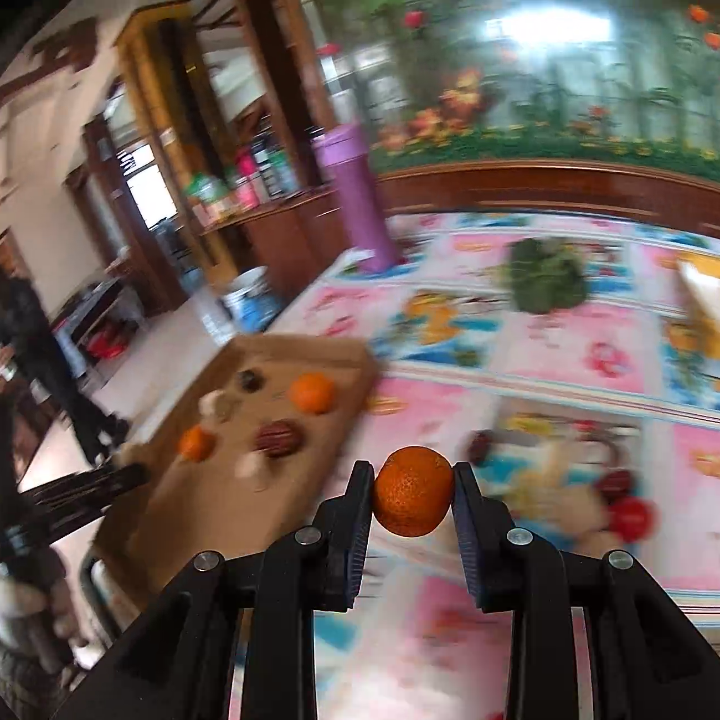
In a vertically flipped version of this photo, is the red tomato at x=633, y=516 on the right or left?
Right
If this shot were printed on clear film and looked at from the back, would the red tomato at x=633, y=516 appear on the right or left of the orange at x=415, y=481?
Left
